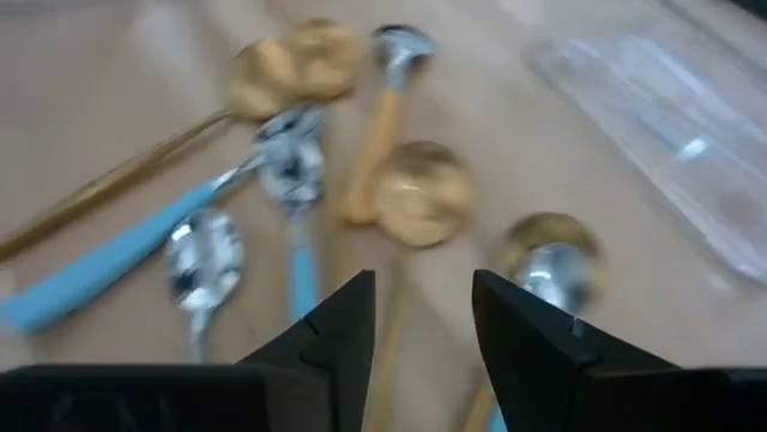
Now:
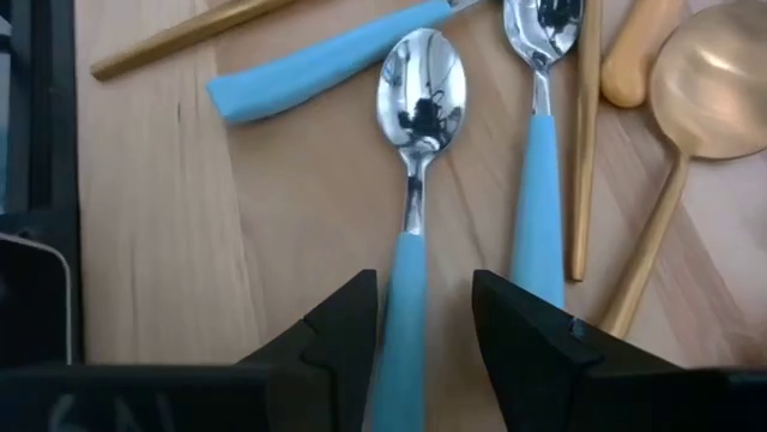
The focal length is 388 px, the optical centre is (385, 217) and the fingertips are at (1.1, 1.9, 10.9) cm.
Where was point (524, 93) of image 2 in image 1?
[286, 233]
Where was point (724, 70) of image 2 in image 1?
[413, 191]
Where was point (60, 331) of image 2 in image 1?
out of view
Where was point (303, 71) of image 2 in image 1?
[89, 271]
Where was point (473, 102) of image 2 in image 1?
[251, 250]
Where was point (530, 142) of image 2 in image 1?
[292, 266]
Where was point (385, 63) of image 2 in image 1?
[166, 243]
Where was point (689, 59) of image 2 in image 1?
[391, 187]
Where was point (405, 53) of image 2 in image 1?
[180, 233]
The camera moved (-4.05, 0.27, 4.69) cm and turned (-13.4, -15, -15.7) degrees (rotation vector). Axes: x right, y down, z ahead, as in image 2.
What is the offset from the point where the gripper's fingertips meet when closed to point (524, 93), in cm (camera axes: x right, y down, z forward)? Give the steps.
Same point in image 1: (286, 233)
Lens distortion: small
Without the rotation = (286, 233) rotated by (13.4, 15, 15.7) degrees = (400, 129)
Parallax in x = 400 - 524 = -124 px
Pixels from centre = 400 - 385 = 15 px
Depth = (focal length * move right - pixels from centre * move ahead) / parallax = (388 * (-4.05) - 15 * 4.69) / (-124) = (-1571.4 - 70.35) / (-124) = -1641.75 / (-124) = 13.2 cm
Right of the camera = (x - centre x) * depth / focal length = (524 - 385) * 13.2 / 388 = 4.7 cm
Down from the camera = (y - centre y) * depth / focal length = (93 - 217) * 13.2 / 388 = -4.2 cm
From the fingertips = (right, down, depth) - fingertips = (4.7, -4.2, 13.2) - (1.1, 1.9, 10.9) = (3.6, -6.1, 2.3) cm
If I closed now, would that point be between the fingertips? no
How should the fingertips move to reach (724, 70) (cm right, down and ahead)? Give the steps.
Same point in image 1: (413, 191)
Lens distortion: small
Without the rotation = (413, 191) rotated by (13.4, 15, 15.7) degrees = (542, 117)
Parallax in x = 542 - 724 = -182 px
Pixels from centre = 542 - 385 = 157 px
Depth = (focal length * move right - pixels from centre * move ahead) / parallax = (388 * (-4.05) - 157 * 4.69) / (-182) = (-1571.4 - 736.33) / (-182) = -2307.73 / (-182) = 12.7 cm
Right of the camera = (x - centre x) * depth / focal length = (724 - 385) * 12.7 / 388 = 11.1 cm
Down from the camera = (y - centre y) * depth / focal length = (70 - 217) * 12.7 / 388 = -4.8 cm
From the fingertips = (right, down, depth) - fingertips = (11.1, -4.8, 12.7) - (1.1, 1.9, 10.9) = (10.0, -6.7, 1.8) cm
If I closed now, would that point be between the fingertips? no
